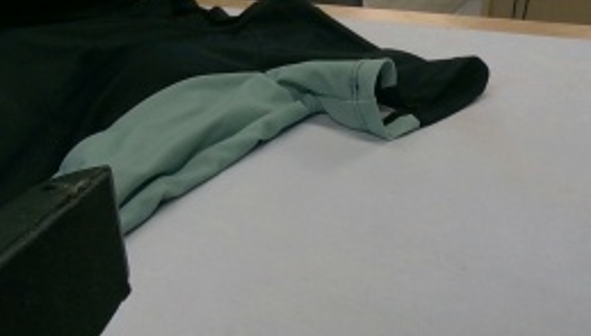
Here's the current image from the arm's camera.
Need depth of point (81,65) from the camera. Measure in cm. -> Roughly 35.3 cm.
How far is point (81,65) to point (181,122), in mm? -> Roughly 130 mm.
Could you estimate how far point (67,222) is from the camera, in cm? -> Roughly 7.2 cm.
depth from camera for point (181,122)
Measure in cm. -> Roughly 26.6 cm.
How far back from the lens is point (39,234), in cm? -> Roughly 6.6 cm.
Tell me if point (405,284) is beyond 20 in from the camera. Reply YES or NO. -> NO.
